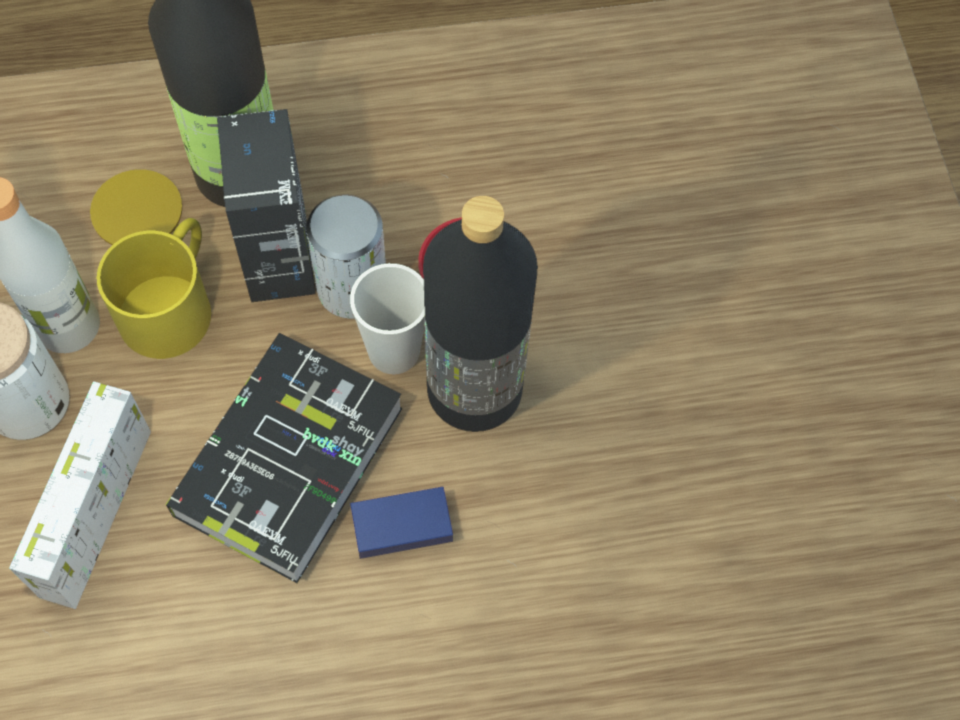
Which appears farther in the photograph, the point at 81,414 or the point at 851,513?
the point at 851,513

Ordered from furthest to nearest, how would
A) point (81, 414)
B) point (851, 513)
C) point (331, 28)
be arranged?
point (331, 28)
point (851, 513)
point (81, 414)

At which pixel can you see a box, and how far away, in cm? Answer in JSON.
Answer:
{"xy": [401, 522], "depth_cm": 120.0}

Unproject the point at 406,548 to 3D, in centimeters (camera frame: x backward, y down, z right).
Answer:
(-120.6, 16.3, -6.4)

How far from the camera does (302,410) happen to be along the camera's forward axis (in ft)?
4.03

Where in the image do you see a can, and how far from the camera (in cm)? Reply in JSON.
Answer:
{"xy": [343, 247], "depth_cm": 119.7}

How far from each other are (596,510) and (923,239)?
0.43 metres

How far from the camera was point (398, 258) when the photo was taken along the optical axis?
1.33 m

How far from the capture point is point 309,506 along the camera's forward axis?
1191 mm

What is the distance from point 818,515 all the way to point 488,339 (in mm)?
363

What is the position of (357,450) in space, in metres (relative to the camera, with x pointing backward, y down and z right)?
(-1.213, 0.079, -0.107)

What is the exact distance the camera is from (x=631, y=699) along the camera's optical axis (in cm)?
116.3

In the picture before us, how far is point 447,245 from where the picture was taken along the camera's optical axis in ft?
3.39

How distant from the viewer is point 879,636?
1190 mm

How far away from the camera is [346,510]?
122.6cm

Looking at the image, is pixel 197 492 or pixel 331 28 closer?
pixel 197 492

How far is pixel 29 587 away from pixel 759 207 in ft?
2.49

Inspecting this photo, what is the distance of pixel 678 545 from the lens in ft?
4.00

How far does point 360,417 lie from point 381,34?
0.44 meters
